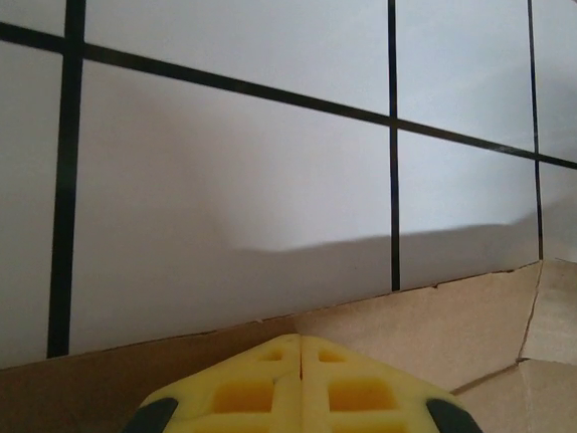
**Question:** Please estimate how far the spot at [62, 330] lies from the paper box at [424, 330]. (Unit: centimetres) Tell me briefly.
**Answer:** approx 11.0 cm

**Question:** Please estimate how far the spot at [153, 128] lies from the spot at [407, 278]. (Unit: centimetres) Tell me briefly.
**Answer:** approx 9.6 cm

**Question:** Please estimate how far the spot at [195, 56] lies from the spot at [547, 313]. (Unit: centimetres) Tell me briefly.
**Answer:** approx 17.6 cm

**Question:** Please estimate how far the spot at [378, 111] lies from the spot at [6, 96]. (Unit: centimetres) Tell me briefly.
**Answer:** approx 10.5 cm

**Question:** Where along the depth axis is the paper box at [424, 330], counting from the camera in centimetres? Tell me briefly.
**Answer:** About 13.7 cm.

